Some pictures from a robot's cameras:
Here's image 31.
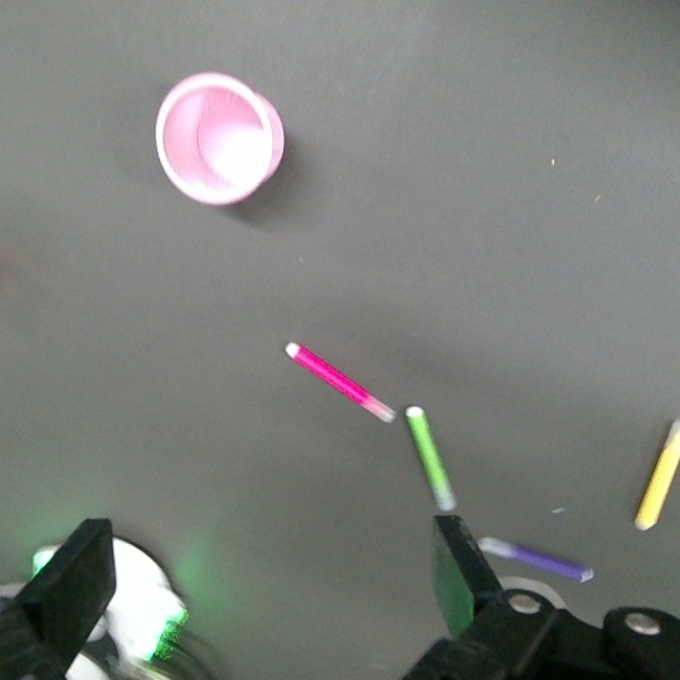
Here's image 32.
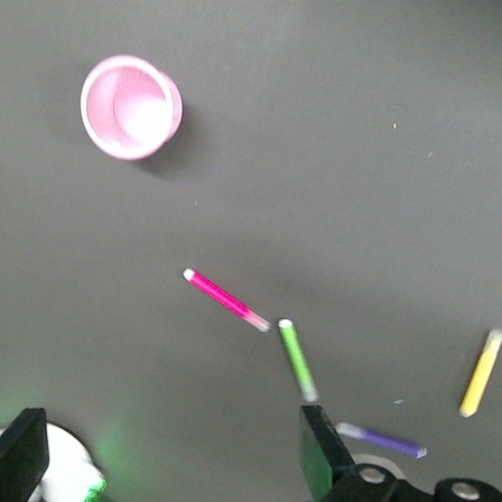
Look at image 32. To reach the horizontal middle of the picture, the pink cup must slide right.
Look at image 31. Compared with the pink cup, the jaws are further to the right in the image.
